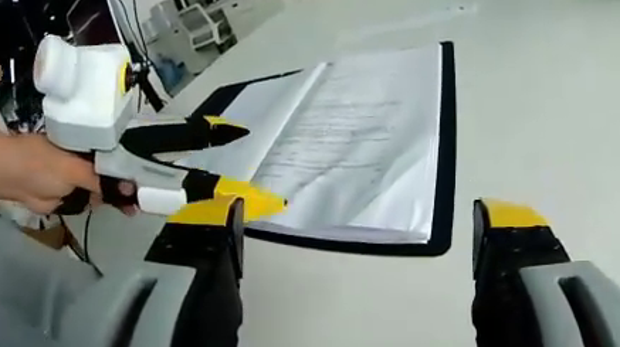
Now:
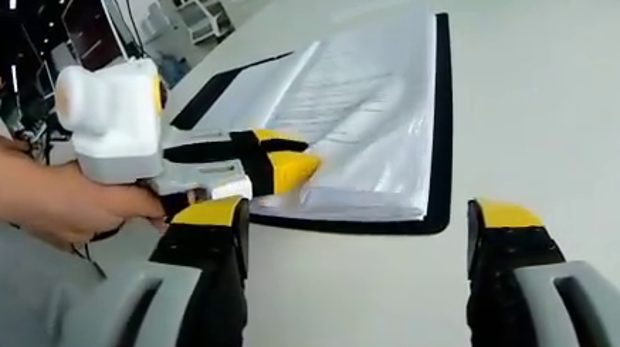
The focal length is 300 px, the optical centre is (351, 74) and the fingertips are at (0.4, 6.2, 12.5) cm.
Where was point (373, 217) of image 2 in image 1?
[380, 239]
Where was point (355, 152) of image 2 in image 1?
[361, 176]
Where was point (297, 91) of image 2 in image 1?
[304, 110]
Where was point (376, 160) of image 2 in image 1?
[381, 185]
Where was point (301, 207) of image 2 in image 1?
[309, 226]
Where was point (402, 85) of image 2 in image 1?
[407, 113]
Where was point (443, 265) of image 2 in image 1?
[447, 286]
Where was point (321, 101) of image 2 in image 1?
[328, 121]
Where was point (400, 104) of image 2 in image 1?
[406, 131]
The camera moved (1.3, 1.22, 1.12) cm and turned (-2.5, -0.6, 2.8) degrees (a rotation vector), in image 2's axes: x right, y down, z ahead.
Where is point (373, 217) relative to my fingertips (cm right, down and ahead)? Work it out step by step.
In image 1: (380, 239)
Lens distortion: too large to triangulate
Depth ≈ 18.2 cm
Right of the camera ≈ 1.5 cm
Down from the camera ≈ 9.5 cm
From the fingertips = (right, down, depth) - fingertips = (1.5, 9.5, 18.2) - (0.4, 6.2, 12.5) = (1.1, 3.3, 5.7) cm
Between the fingers? no
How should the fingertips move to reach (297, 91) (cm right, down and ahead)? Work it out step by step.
In image 1: (304, 110)
Lens distortion: small
Corrected for the turn = (304, 110) rotated by (2.5, 0.6, -2.8) degrees = (309, 99)
Shift in x = 309 - 297 = 12 px
Pixels from centre = 309 - 351 = -42 px
Depth = (focal length × move right - pixels from centre × move ahead) / shift = (300 × 1.3 - (-42) × 1.12) / 12 = (390 - (-47.04)) / 12 = 437.04 / 12 = 36.4 cm
Right of the camera = (x - centre x) × depth / focal length = (297 - 351) × 36.4 / 300 = -6.6 cm
Down from the camera = (y - centre y) × depth / focal length = (91 - 74) × 36.4 / 300 = 2.1 cm
From the fingertips = (right, down, depth) - fingertips = (-6.6, 2.1, 36.4) - (0.4, 6.2, 12.5) = (-7.0, -4.1, 23.9) cm
Between the fingers? no
